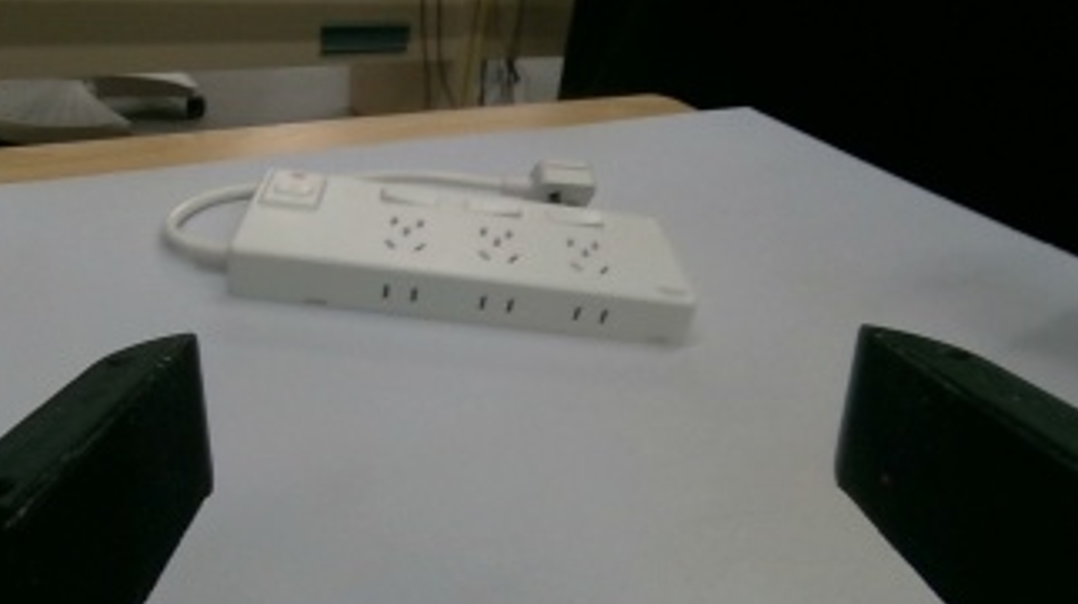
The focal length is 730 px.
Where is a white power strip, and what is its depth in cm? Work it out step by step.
Position in the image: (405, 248)
Edge pixels: (242, 230), (689, 284)
Apparent span = sqrt((689 - 242)^2 + (284 - 230)^2) = 450 px
Real span: about 20.9 cm
Depth = focal length * real span / apparent span = 730 * 20.9 / 450 = 33.9 cm
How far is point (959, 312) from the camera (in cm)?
41.0
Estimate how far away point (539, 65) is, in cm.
193.6
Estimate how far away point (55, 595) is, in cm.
6.6
